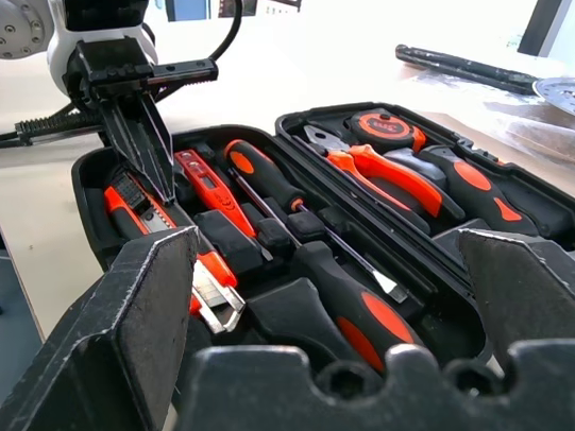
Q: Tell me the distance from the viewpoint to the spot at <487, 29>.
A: About 684 mm.
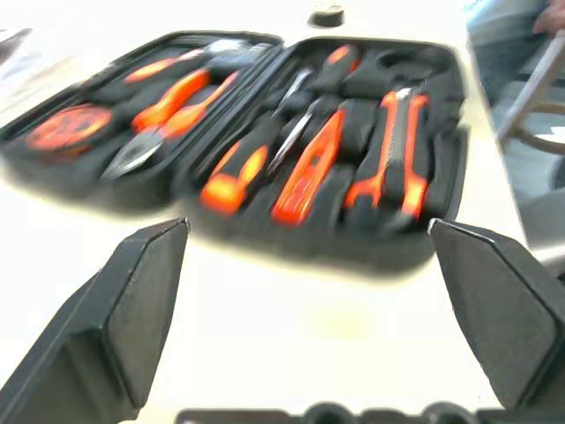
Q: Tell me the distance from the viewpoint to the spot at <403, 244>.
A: About 152 mm.
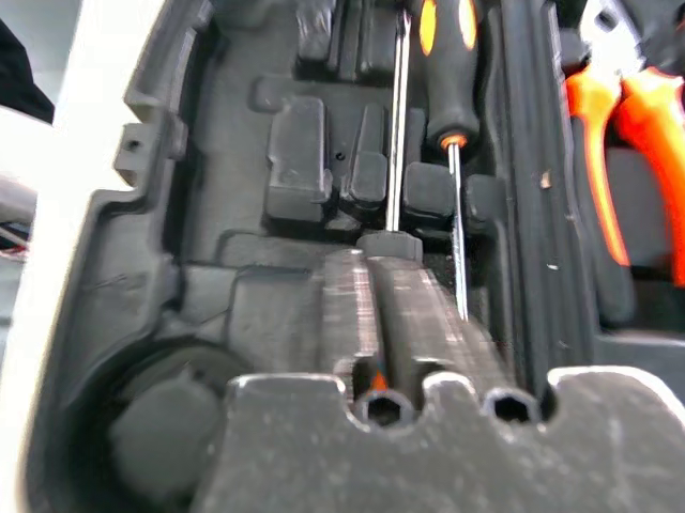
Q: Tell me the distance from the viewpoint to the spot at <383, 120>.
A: About 154 mm.
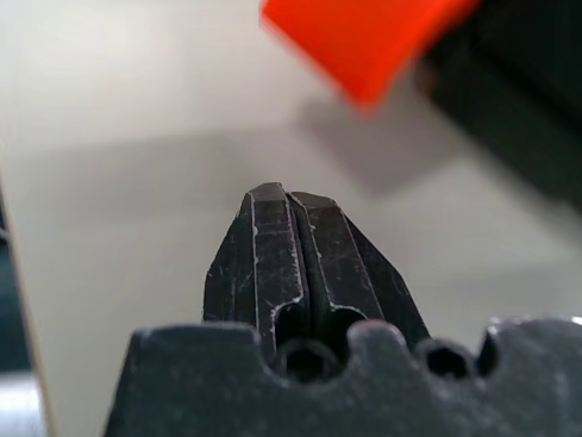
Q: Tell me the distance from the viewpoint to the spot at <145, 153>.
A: About 125 mm.
